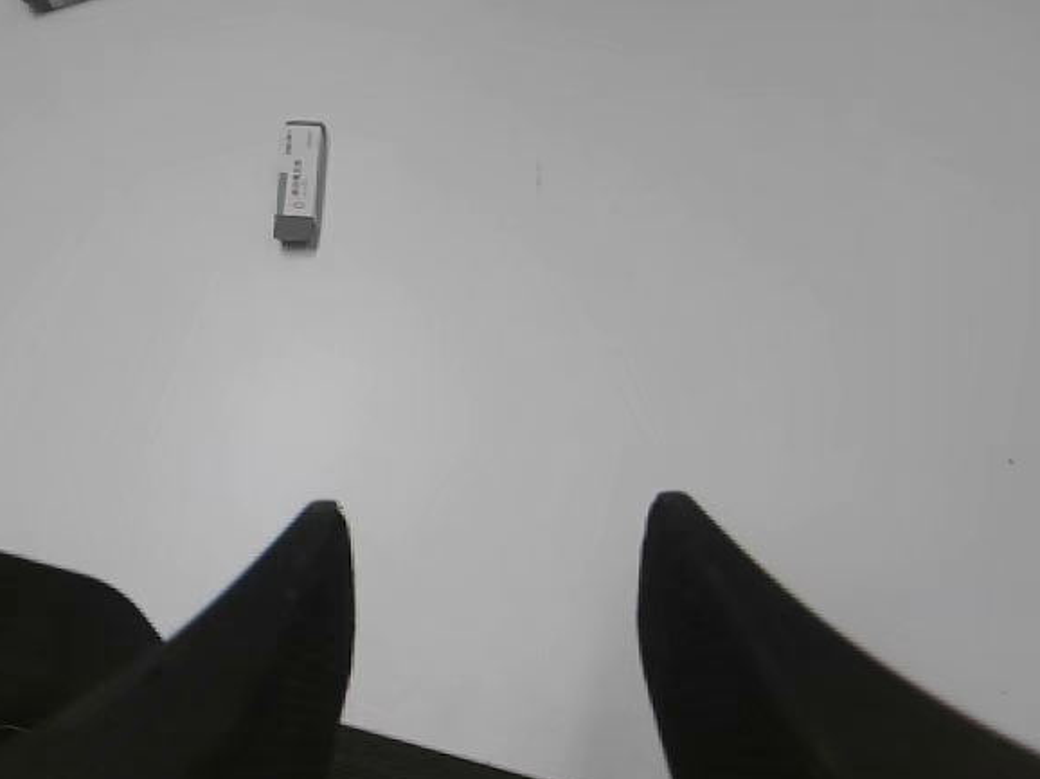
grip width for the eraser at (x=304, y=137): 18 millimetres
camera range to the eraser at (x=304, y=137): 370 millimetres
